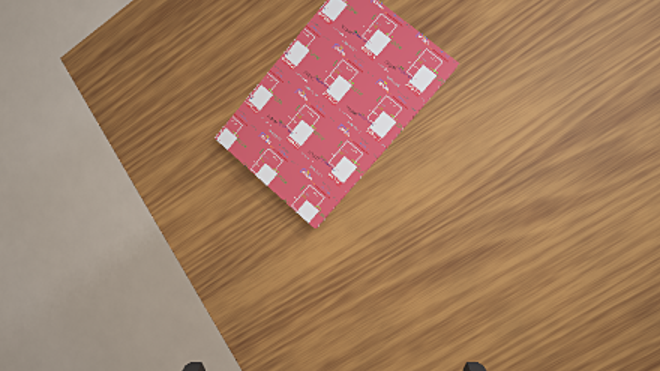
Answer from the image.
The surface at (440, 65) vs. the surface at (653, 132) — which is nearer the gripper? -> The surface at (440, 65)
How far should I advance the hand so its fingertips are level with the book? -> 11.6 in
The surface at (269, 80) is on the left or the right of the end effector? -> Left
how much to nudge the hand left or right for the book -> 0.1 in to the right
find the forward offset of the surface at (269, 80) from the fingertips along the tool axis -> 12.5 in
